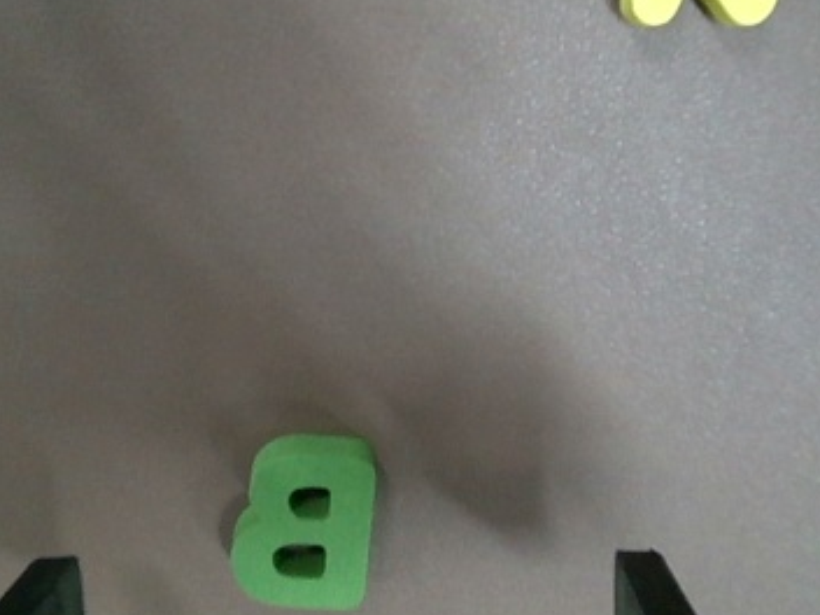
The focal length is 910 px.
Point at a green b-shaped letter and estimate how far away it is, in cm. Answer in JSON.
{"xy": [299, 553], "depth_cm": 16.7}
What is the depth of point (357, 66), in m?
0.150
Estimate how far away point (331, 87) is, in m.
0.151
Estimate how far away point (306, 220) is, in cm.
15.5
